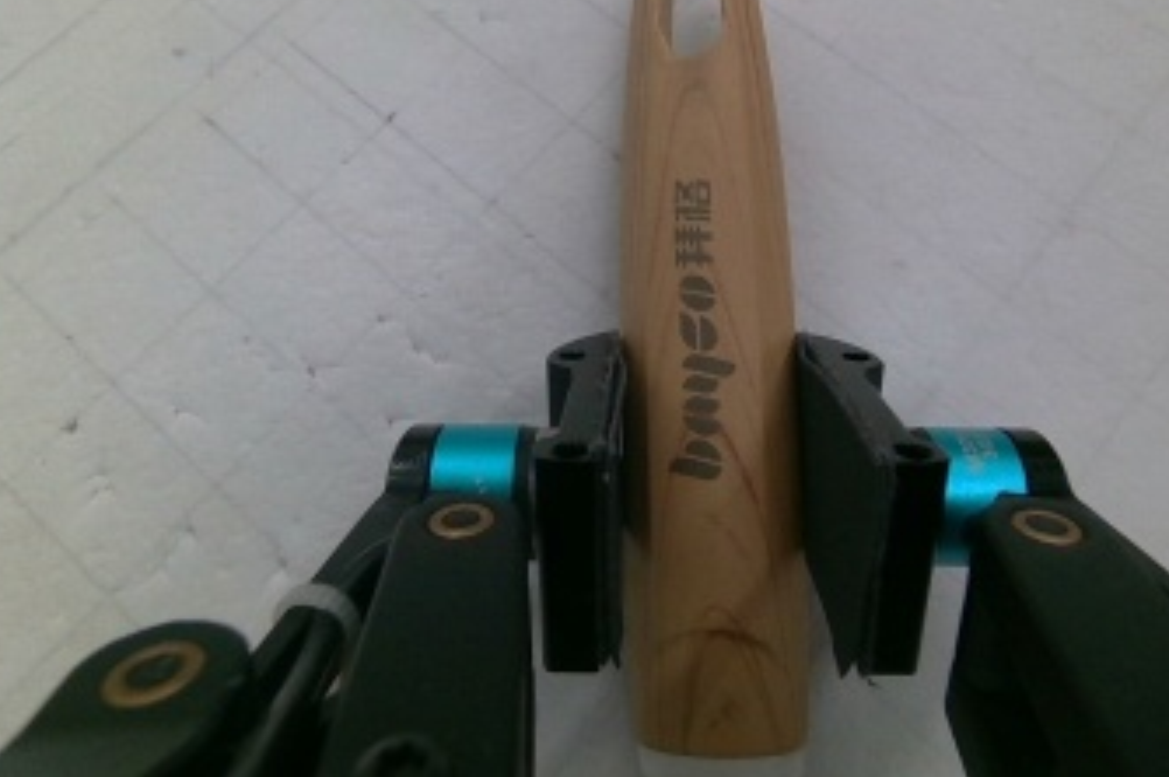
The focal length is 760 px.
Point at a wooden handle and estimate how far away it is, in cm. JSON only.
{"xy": [719, 586], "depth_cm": 8.1}
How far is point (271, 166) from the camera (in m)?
0.125
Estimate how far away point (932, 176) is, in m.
0.124
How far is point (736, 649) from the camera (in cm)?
8.1
